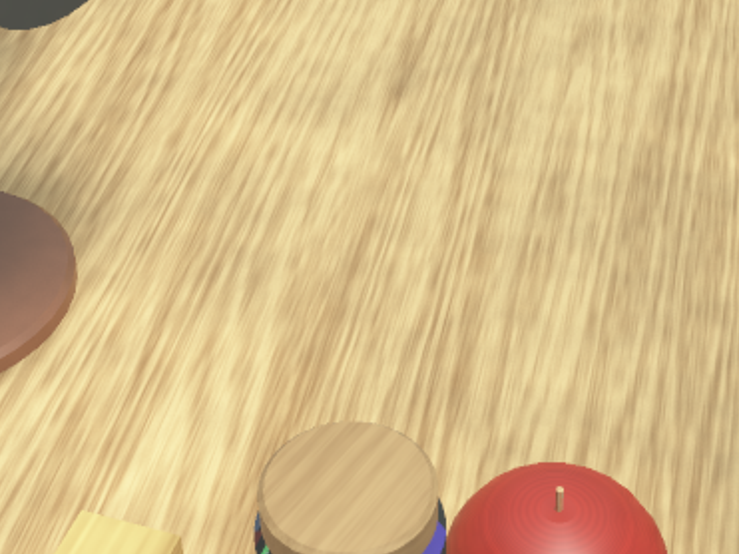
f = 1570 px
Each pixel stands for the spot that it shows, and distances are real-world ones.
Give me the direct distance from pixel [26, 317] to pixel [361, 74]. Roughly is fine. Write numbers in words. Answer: two hundred fifty-four millimetres
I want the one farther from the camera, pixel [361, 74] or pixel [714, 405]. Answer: pixel [361, 74]
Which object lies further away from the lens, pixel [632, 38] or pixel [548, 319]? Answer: pixel [632, 38]
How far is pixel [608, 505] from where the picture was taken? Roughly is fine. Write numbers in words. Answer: five hundred forty-four millimetres
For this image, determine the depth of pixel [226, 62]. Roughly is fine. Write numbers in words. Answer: eight hundred eighty-four millimetres
